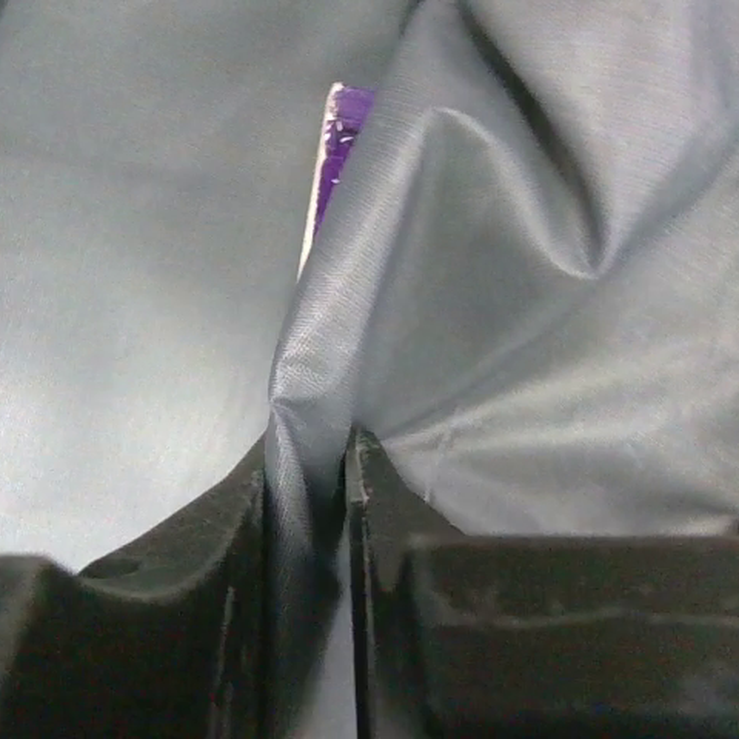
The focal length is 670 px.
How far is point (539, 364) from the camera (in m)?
0.164
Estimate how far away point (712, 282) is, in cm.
16.7
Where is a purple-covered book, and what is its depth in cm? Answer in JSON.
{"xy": [348, 107], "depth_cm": 16.2}
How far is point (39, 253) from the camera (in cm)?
16.9
